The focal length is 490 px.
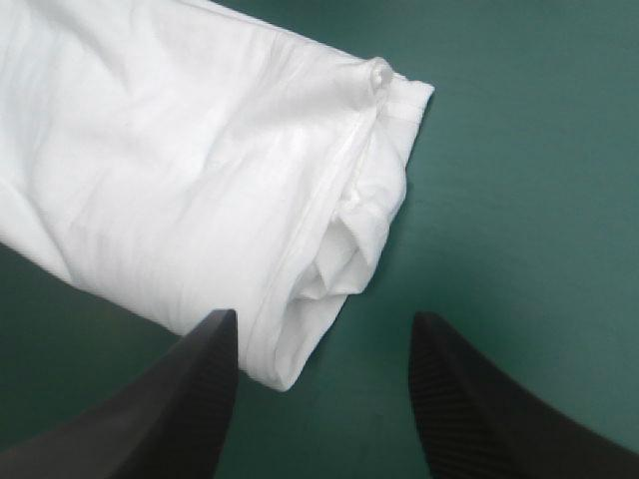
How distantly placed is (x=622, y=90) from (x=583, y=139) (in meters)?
0.03

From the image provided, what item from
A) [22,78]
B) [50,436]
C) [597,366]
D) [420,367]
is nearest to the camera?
[50,436]

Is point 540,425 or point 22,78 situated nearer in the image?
point 540,425

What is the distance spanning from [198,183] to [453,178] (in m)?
0.12

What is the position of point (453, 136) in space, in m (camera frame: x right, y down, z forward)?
(0.063, -0.037, 0.230)

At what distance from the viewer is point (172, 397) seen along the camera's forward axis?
8.0cm

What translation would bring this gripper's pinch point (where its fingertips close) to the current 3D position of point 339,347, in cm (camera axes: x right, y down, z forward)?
(0.9, 2.9, 10.7)

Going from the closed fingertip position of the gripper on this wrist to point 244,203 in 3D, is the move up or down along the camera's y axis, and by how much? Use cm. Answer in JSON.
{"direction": "up", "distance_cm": 3.8}

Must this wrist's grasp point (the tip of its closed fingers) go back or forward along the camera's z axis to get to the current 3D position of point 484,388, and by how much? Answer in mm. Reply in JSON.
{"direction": "back", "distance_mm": 38}

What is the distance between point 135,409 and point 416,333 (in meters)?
0.06

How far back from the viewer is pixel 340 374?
228 mm

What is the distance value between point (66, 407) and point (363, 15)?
0.25 meters

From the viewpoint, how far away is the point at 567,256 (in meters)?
0.21

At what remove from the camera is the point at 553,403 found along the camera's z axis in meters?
0.21

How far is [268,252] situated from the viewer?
0.23m

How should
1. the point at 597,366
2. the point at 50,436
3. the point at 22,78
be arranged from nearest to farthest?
1. the point at 50,436
2. the point at 597,366
3. the point at 22,78

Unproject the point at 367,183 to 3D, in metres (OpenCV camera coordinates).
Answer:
(0.023, -0.015, 0.227)

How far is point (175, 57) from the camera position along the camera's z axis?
0.27 metres

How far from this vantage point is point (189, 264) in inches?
9.05

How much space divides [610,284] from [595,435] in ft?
0.52

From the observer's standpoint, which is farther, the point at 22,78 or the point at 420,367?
the point at 22,78

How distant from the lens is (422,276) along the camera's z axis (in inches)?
8.86

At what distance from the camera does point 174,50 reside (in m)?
0.27

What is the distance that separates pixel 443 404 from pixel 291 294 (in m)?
0.13

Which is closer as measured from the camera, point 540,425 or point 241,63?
point 540,425

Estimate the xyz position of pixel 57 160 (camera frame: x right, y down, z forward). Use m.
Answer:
(-0.145, -0.031, 0.277)

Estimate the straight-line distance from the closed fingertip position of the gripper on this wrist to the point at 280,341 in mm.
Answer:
97
